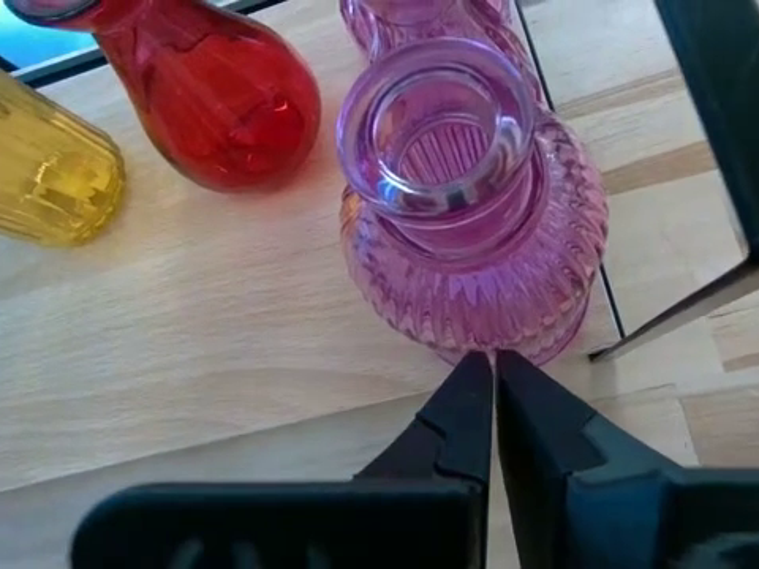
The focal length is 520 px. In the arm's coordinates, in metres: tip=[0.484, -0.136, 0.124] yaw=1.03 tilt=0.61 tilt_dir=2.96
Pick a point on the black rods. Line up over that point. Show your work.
Black rods: at (748, 135)
Where the gripper would land: (527, 380)
Offset right in the image ≈ 0.038 m
Offset up in the image ≈ 0.026 m
Image right, in the arm's axes = (cos(yaw), sin(yaw)) = (cos(1.03), sin(1.03)) = (0.515, 0.857)
Image up, in the arm's axes = (-sin(yaw), cos(yaw)) = (-0.857, 0.515)
Move = offset right · image right + offset up · image up = 0.038 · (0.515, 0.857) + 0.026 · (-0.857, 0.515) = (-0.003, 0.046) m
Goal = tip + move = (0.484, -0.136) + (-0.003, 0.046) = (0.481, -0.090) m
Length of the move = √((-0.003)² + 0.046²) = 0.046 m
Lined up already (within 0.02 m)? 0.046 ≥ 0.02, so no
